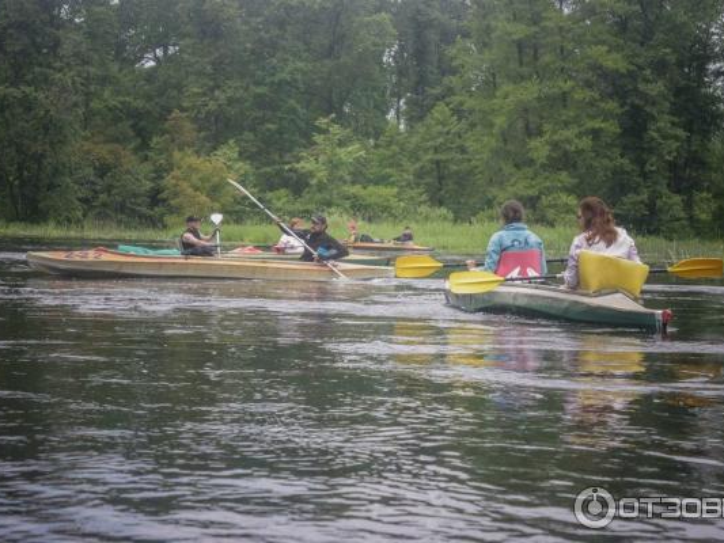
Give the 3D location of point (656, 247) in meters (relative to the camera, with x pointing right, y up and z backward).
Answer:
(9.25, 0.75, -36.19)

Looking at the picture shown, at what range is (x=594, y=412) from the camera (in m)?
7.12

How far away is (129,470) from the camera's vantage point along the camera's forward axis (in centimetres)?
534

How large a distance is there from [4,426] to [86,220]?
48401 millimetres

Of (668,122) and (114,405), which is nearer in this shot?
(114,405)

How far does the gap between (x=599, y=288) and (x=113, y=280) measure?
10.1 m

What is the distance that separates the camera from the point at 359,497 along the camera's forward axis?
4953mm

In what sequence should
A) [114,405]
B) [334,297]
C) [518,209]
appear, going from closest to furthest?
[114,405] → [518,209] → [334,297]

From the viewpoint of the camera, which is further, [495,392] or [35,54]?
[35,54]

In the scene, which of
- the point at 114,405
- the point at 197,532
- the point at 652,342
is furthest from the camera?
the point at 652,342

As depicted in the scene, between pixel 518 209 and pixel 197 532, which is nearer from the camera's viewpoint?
pixel 197 532

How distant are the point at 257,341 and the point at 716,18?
4086 cm

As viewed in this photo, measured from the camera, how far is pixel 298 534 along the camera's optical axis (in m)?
4.41

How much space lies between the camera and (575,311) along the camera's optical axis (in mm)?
12993

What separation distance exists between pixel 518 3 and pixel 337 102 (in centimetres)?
1951

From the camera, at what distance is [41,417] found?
661 cm

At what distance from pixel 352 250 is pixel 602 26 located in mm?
23553

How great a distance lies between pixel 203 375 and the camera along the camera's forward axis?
28.1 feet

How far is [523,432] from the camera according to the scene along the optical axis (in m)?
6.38

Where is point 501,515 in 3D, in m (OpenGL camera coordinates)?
(0.57, -0.99, -4.69)

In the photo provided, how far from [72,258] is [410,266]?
21.3 feet

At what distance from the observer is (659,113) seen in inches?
1949

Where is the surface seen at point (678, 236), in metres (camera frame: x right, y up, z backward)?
(13.50, 1.48, -49.23)
